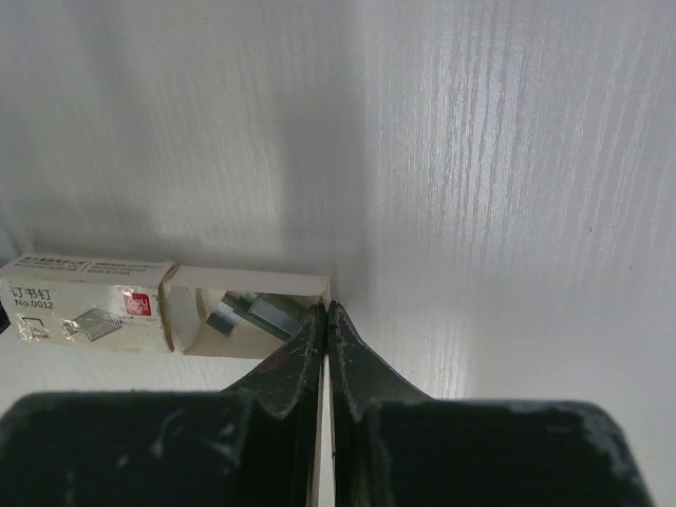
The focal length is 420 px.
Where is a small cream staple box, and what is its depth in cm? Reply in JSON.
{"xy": [99, 303], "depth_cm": 13.5}
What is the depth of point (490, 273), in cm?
14.3
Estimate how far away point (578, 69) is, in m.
0.11
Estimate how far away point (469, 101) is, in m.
0.12
